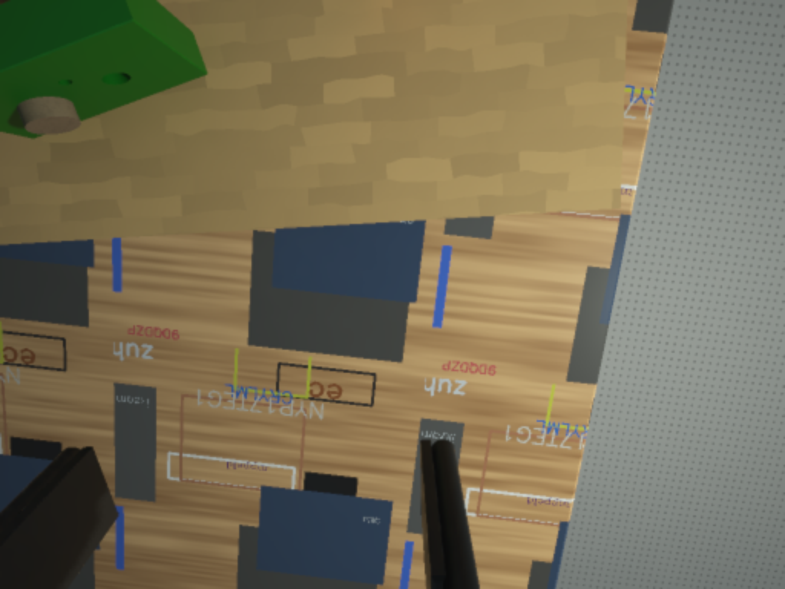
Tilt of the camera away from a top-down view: 10 deg
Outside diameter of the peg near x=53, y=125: 22 mm
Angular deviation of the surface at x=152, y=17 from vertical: 0 deg
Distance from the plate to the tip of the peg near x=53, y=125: 9 mm
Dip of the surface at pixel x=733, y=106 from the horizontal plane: 0 deg
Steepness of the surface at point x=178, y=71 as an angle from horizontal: 90 deg
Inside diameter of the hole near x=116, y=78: 12 mm
